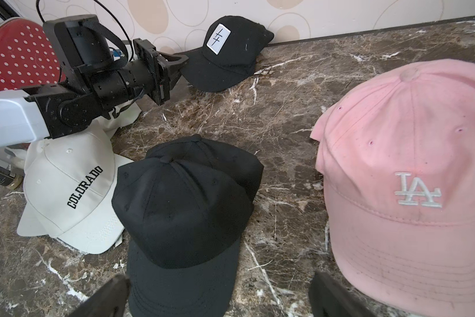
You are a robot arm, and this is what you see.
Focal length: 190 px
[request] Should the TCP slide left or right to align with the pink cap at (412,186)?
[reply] Right.
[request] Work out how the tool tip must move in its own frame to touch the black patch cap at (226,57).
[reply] 0.009m right; 0.107m up; 0.398m forward.
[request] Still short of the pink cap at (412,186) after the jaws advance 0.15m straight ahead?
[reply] No.
